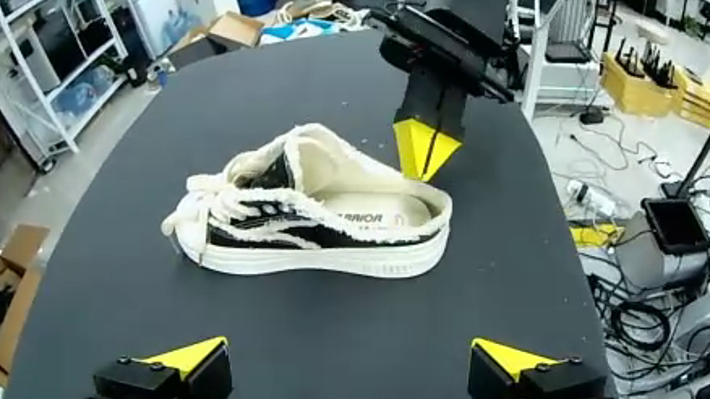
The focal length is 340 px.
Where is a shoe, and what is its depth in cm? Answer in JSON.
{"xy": [300, 203], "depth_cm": 23.5}
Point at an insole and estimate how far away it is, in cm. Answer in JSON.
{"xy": [386, 211], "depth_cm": 31.3}
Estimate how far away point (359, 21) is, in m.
1.15
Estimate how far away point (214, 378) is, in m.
0.09
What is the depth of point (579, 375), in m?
0.07
